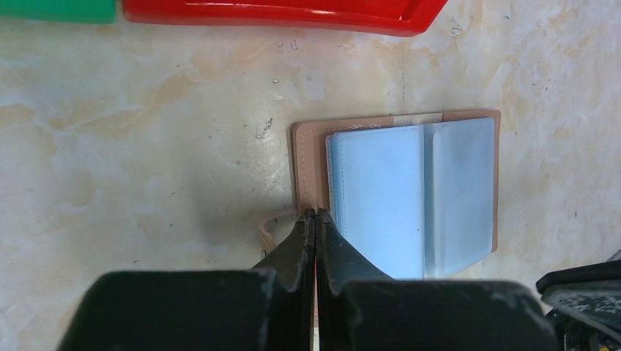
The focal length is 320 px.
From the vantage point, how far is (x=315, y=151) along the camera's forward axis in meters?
0.152

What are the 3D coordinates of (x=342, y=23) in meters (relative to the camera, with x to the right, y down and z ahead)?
(0.010, -0.058, 0.120)

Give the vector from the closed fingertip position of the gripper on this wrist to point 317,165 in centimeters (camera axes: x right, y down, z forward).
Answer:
(0.1, -2.4, 0.3)

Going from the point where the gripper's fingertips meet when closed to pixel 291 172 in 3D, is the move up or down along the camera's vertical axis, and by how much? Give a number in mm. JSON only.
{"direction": "up", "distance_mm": 21}

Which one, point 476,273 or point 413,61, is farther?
point 476,273

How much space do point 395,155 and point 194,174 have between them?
101 millimetres

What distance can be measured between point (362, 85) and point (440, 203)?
0.282ft

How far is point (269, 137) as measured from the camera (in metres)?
0.143

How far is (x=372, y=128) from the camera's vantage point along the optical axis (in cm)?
16.6

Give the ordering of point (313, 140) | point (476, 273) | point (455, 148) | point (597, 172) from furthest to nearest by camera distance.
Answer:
point (597, 172)
point (476, 273)
point (455, 148)
point (313, 140)

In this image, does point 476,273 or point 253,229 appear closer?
point 253,229

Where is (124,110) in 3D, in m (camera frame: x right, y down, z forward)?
(-0.069, -0.024, 0.114)

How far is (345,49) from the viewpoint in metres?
0.157

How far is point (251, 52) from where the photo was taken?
0.440 ft

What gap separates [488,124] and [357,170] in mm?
117

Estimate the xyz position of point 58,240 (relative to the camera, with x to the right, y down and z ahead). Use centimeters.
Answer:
(-8.9, 2.2, 10.8)

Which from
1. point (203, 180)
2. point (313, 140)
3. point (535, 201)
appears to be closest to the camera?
point (203, 180)

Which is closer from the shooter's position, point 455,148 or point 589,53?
point 455,148

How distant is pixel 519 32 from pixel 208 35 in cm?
22.5

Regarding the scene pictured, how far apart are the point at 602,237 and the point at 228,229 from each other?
0.423 meters

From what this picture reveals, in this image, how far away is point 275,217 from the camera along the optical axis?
5.83 inches

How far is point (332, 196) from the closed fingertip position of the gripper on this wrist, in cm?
1.4

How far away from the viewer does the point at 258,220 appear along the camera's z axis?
0.473 feet

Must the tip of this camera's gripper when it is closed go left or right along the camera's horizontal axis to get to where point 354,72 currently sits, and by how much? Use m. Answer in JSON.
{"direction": "right", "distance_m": 0.020}

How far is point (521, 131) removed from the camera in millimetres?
246

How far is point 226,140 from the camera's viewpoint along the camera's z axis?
13.3 cm

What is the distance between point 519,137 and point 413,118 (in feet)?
0.389
